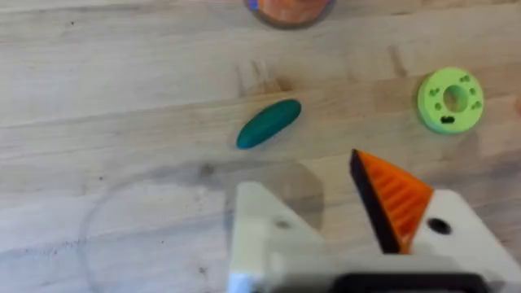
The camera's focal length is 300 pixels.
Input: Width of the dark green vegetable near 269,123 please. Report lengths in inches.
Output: 1.3 inches
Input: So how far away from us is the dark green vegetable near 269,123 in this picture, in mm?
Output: 352 millimetres
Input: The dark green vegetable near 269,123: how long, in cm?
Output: 9.2 centimetres
